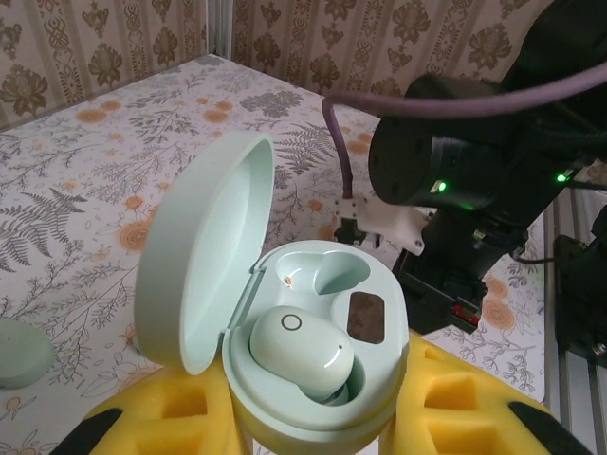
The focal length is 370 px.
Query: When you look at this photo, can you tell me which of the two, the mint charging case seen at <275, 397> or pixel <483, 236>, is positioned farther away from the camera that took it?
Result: Pixel <483, 236>.
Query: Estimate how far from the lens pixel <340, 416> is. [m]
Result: 0.074 metres.
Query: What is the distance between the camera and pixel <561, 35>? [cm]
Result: 19.2 centimetres.
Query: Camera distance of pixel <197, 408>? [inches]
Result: 2.9 inches.
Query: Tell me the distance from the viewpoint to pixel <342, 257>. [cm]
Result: 11.4 centimetres.
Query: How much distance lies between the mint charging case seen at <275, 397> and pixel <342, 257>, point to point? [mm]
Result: 50 millimetres.
